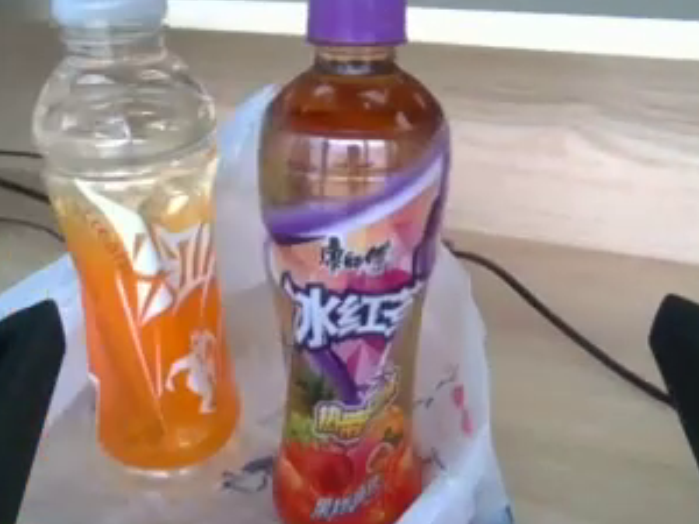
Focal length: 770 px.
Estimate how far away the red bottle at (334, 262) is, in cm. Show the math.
True span ~ 5.5 cm
Opposite edges: (269, 262), (434, 262)
Span in pixels = 434 - 269 = 165 px
Depth = focal length * true span / span in pixels = 770 * 5.5 / 165 = 25.7 cm
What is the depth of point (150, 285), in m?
0.294
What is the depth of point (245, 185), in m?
0.388
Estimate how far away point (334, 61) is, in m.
0.231
